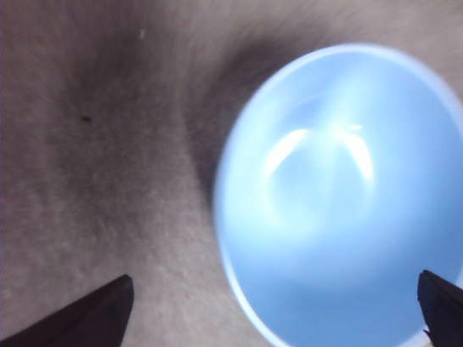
- Advance the TCP 20 centimetres along its approach direction: would it remain short of the bowl at pixel <351, 186>? Format: JSON
- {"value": false}
- Compute the lateral displacement of the bowl at pixel <351, 186> from the center of the fingertips. Use cm. Format: JSON Count right as positive.
- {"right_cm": 4.2}
